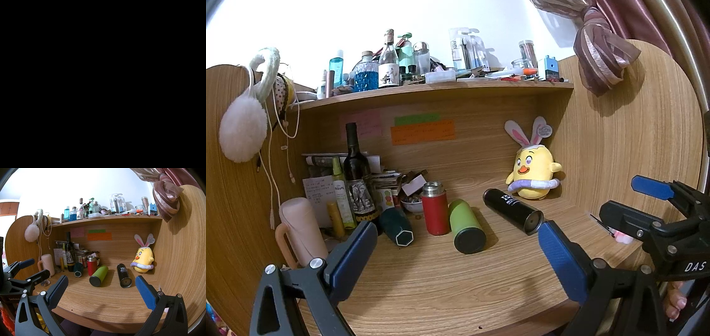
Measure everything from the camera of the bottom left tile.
Jaw opening for the dark teal hexagonal cup @ (78, 270), in centimeters? Round it.
~7 cm
Of the black cup @ (124, 275) and the dark teal hexagonal cup @ (78, 270), which lies nearer to the camera?
the black cup
